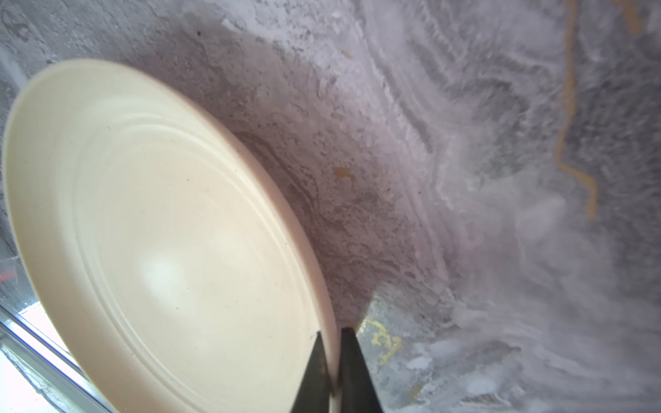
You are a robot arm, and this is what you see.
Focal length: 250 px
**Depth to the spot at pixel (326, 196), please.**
Estimated at 4.0 in.

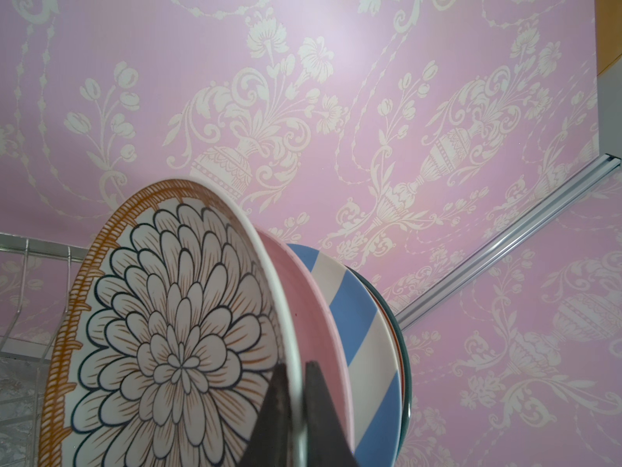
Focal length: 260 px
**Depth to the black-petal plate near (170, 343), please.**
Estimated at 6.2 in.

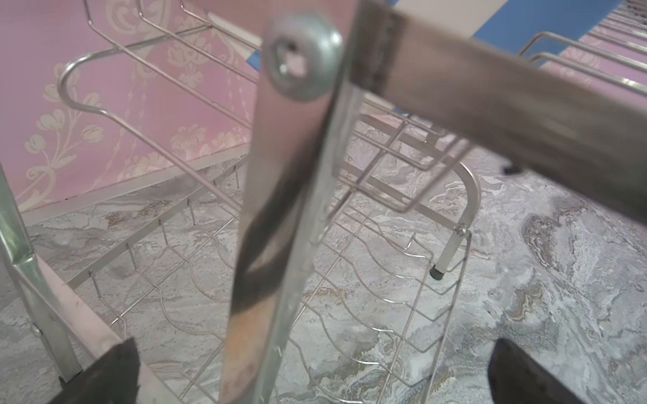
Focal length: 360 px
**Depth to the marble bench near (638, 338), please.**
Estimated at 18.7 in.

